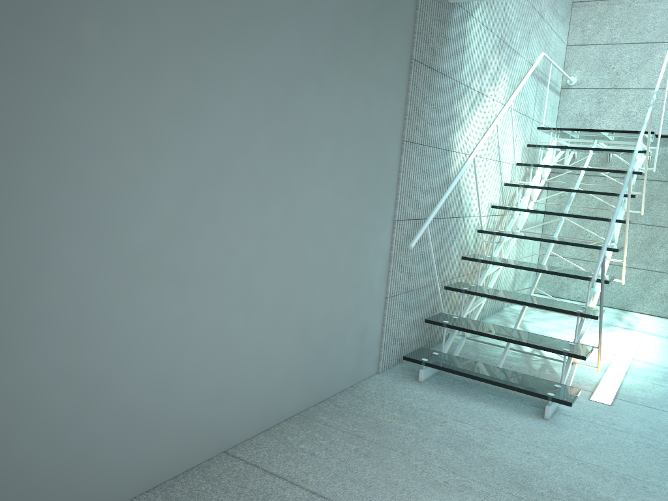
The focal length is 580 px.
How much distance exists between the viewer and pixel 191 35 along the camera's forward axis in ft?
5.53

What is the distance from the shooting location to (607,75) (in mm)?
5354

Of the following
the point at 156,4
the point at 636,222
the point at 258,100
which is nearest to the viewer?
the point at 156,4

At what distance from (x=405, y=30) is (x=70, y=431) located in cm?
221

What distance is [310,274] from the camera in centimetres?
238

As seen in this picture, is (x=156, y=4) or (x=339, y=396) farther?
(x=339, y=396)

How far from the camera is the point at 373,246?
111 inches

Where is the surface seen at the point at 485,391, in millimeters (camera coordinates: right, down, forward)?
(763, 811, 2920)

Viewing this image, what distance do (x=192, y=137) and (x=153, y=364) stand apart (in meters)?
0.69

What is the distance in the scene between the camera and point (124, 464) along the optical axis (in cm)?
169

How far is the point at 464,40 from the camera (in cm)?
340

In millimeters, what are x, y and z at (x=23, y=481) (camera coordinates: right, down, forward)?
(-769, 621, 1430)

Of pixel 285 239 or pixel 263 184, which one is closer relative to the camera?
pixel 263 184

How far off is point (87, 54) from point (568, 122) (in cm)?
506

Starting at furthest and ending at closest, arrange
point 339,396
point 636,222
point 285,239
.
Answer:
point 636,222
point 339,396
point 285,239

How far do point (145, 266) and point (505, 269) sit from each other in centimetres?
370

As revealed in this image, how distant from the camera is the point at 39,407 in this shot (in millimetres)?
1440

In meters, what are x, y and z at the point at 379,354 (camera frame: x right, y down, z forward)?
(0.24, 0.65, 3.03)

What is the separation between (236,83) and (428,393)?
1765mm

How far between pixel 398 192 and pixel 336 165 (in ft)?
1.96

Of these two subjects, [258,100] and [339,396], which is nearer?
[258,100]

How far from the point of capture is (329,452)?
2.13m

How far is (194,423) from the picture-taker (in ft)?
6.29
